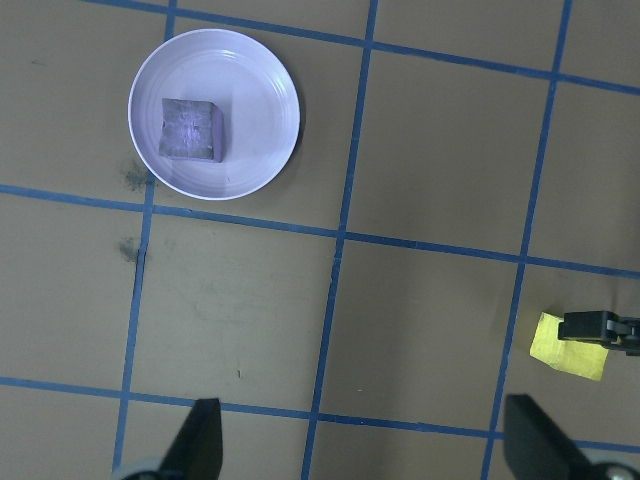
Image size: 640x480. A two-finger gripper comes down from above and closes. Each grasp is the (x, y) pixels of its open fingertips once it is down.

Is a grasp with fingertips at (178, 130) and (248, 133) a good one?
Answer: No

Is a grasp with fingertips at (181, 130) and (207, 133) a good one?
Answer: No

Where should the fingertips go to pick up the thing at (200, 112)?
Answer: [[158, 137], [227, 132]]

